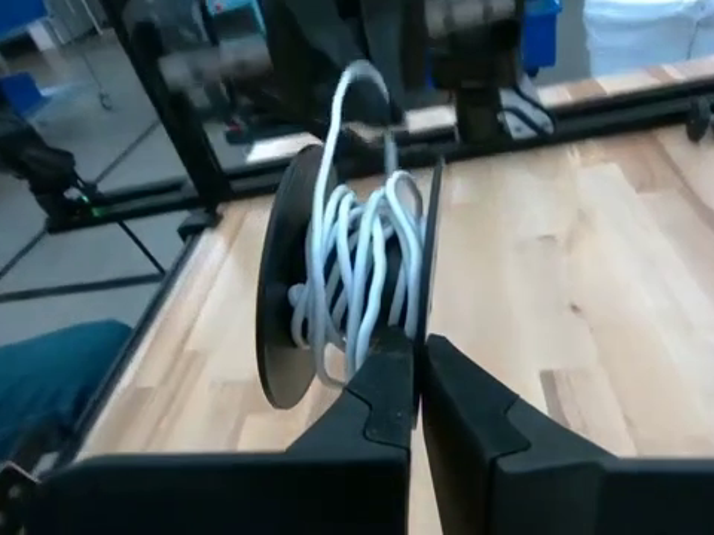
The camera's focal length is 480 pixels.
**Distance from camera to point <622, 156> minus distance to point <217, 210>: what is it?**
Approximately -0.141 metres.

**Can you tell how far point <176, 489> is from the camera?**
Point <176, 489> sits about 0.035 metres away.

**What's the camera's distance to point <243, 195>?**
Looks like 0.658 metres.

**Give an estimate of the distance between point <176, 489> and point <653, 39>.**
Roughly 1.718 metres in a straight line.

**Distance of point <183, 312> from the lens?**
0.498 metres or so.

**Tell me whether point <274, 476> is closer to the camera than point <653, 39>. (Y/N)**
Y

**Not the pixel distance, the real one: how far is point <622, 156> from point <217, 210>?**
Just about 0.499 metres.

